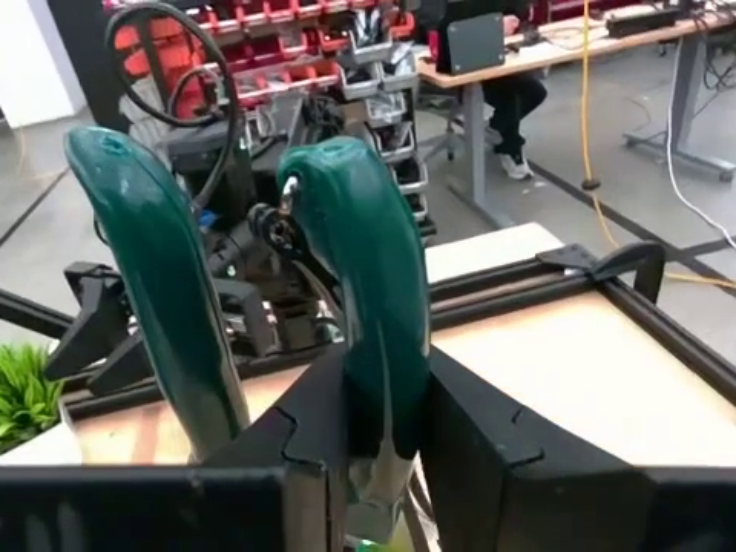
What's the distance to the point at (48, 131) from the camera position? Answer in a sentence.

The camera sees the point at (48, 131) at a depth of 4.79 m.

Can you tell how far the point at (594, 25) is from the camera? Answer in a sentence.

The camera sees the point at (594, 25) at a depth of 2.33 m.

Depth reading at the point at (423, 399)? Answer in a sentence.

The range from the camera to the point at (423, 399) is 0.09 m.

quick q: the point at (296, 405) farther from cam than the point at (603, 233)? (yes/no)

no

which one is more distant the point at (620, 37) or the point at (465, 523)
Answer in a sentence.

Of the point at (620, 37) and the point at (465, 523), the one farther from the camera is the point at (620, 37).

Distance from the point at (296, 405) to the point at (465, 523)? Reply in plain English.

Straight-line distance, the point at (465, 523) to the point at (296, 405): 0.03 m.

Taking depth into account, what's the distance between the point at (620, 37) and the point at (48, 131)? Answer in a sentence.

The vector from the point at (620, 37) to the point at (48, 131) has a length of 5.08 m.

